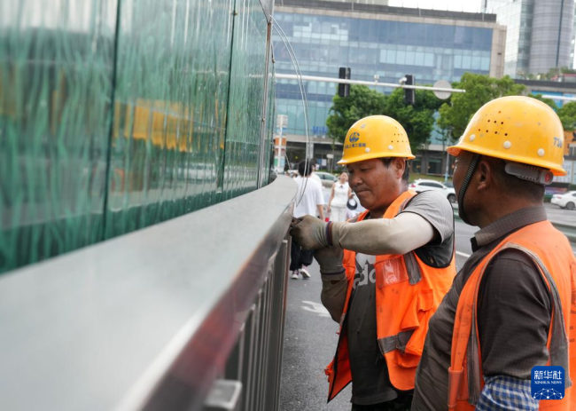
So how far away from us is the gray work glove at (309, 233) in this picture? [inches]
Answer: Roughly 105 inches.
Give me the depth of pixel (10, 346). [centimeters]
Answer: Roughly 114 centimeters.
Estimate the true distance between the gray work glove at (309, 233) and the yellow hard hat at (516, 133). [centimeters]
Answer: Roughly 75 centimeters.
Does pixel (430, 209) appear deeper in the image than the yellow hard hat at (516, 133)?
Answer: Yes.
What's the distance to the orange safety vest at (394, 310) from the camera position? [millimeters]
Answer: Roughly 2544 millimeters.
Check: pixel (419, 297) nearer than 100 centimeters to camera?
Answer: No.
